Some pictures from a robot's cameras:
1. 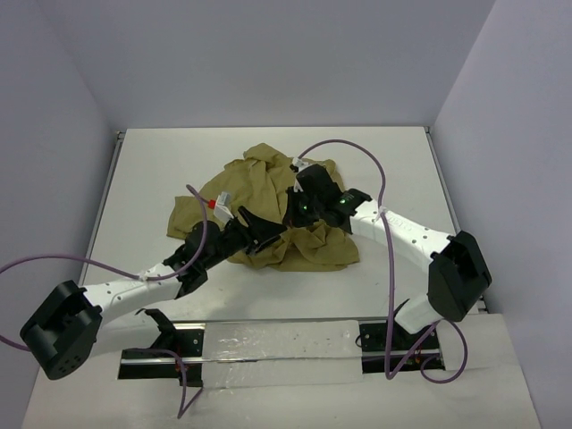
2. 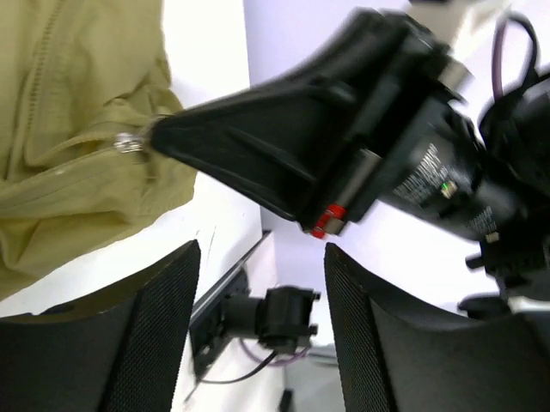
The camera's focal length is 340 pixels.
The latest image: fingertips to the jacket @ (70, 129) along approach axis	10.6 cm
